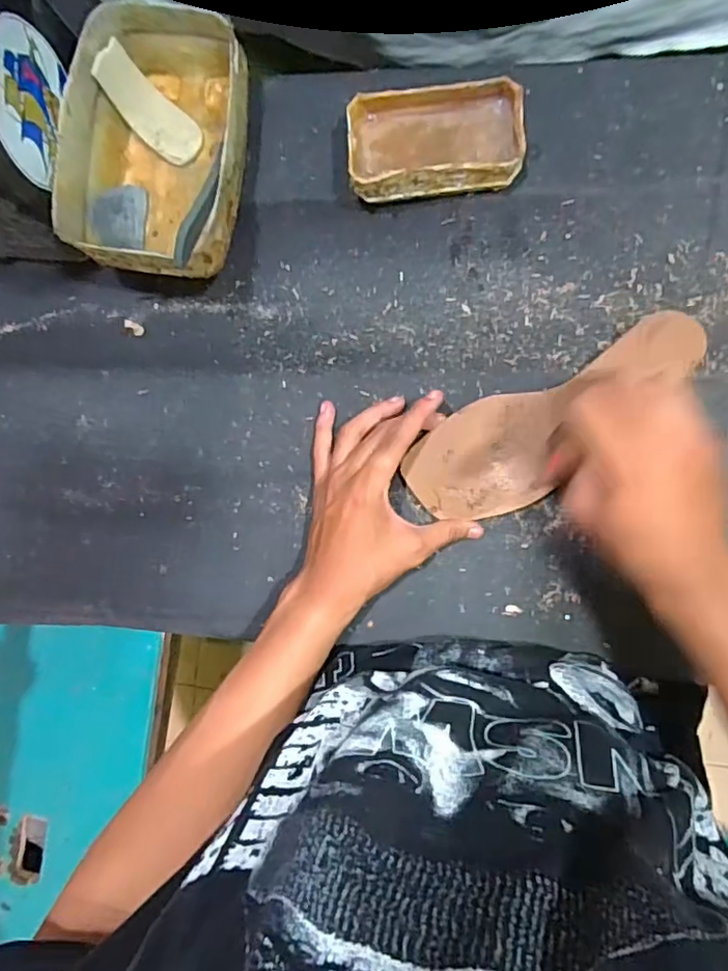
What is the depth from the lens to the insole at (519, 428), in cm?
46.0
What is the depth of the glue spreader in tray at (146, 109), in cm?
47.9
